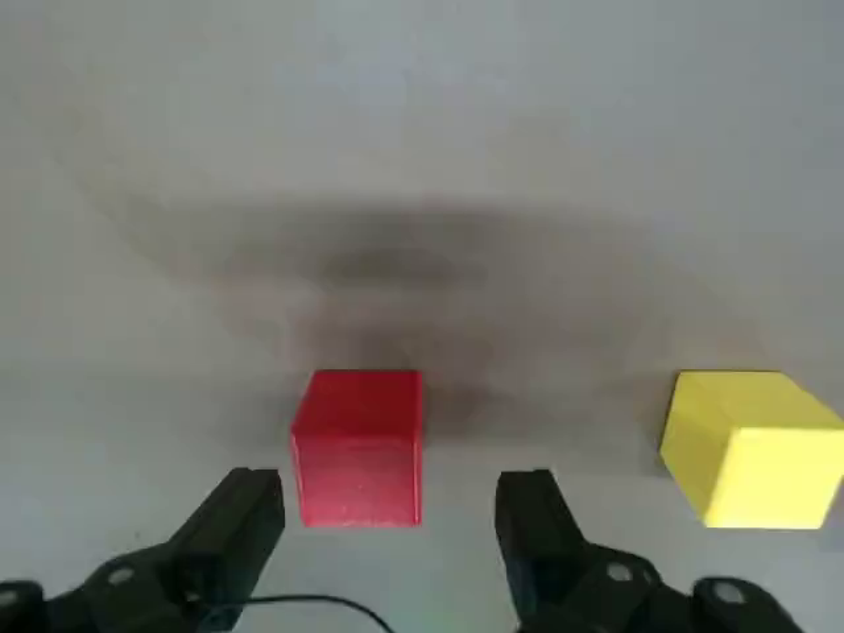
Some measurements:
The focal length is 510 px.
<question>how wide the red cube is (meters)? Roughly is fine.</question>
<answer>0.05 metres</answer>
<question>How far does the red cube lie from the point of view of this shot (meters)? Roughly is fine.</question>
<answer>0.18 metres</answer>
